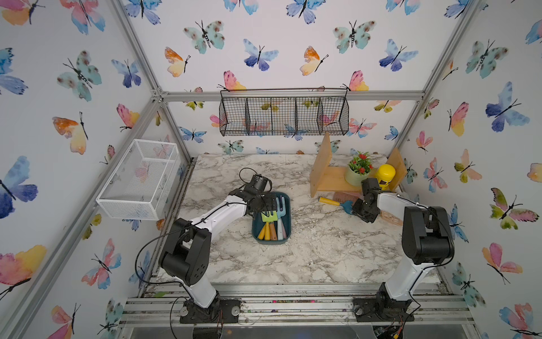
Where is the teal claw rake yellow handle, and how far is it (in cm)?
(267, 226), 92.0 cm
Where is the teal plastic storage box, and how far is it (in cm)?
(257, 223), 95.8 cm
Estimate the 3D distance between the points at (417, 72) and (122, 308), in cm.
146.5
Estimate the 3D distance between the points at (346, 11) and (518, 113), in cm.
60.9
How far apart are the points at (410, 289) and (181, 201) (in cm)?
101.2
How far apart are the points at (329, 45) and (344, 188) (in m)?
0.60
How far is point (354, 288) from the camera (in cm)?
82.9
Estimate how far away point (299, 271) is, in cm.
84.6
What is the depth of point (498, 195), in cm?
64.3
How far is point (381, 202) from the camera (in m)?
0.70
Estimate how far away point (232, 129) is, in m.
1.00
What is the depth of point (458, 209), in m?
0.80
